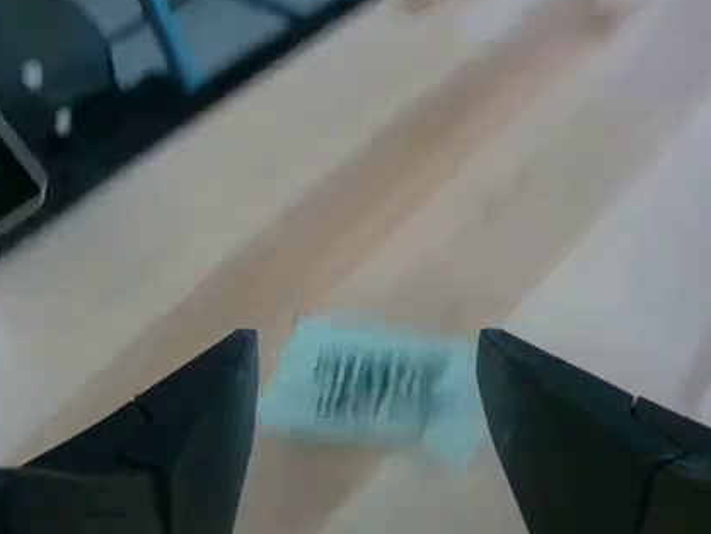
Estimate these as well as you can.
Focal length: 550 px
> Which one is farther, camera-wise: the spot at (132, 130) or the spot at (658, 285)?
spot at (132, 130)
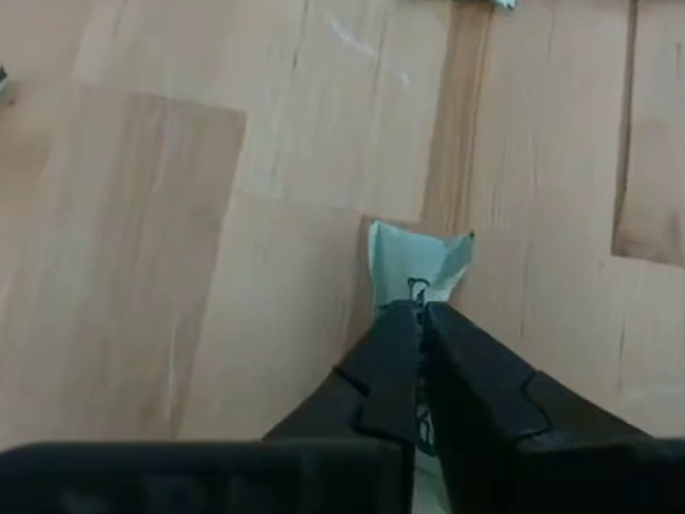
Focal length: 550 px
> Which one is farther, camera-wise: the spot at (473, 225) or the spot at (563, 434)?
spot at (473, 225)
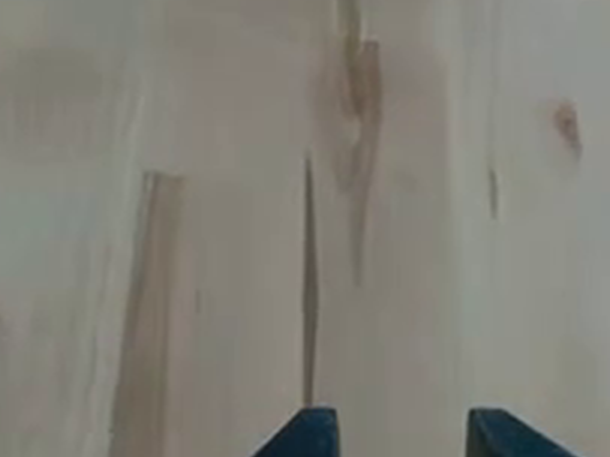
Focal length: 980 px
> Which one is farther, camera-wise: the spot at (425, 257) or the spot at (268, 1)?
spot at (268, 1)
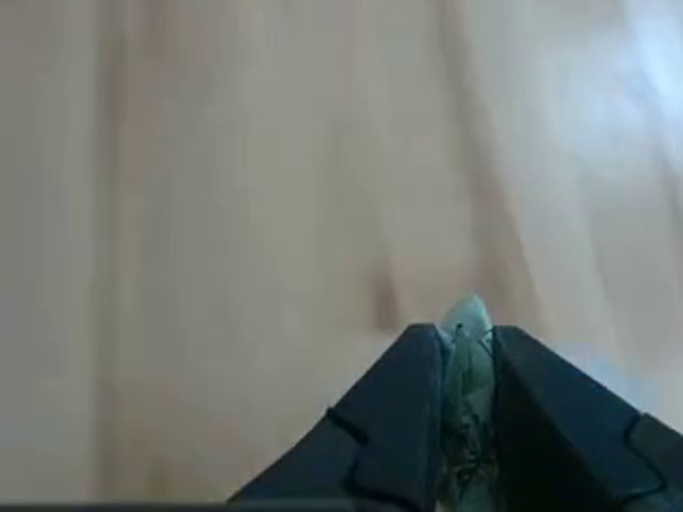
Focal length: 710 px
> Which one is farther, camera-wise: the spot at (174, 139) or the spot at (315, 22)?
spot at (315, 22)
